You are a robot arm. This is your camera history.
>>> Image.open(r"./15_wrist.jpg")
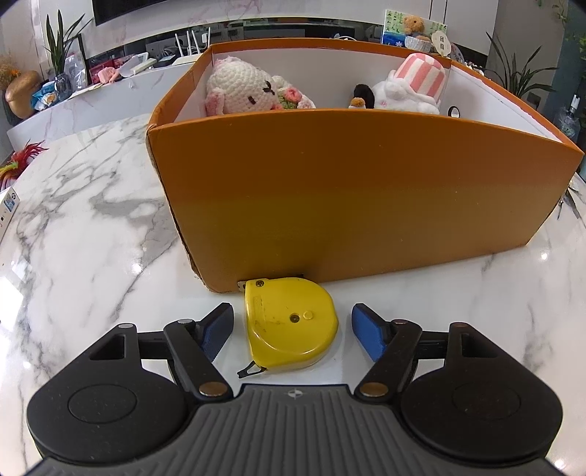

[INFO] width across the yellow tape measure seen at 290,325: 4.3 centimetres
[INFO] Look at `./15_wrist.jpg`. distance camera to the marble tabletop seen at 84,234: 19.4 centimetres
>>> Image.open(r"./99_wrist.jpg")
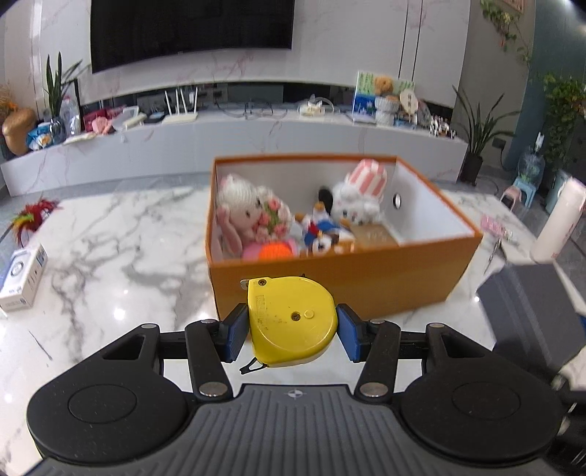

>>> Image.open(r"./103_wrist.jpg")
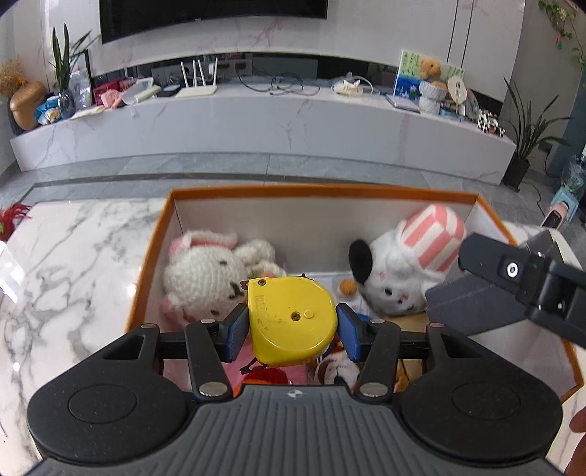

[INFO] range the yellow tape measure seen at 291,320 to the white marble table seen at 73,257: 32.3 centimetres
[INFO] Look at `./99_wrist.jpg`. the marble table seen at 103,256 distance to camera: 33.4 centimetres
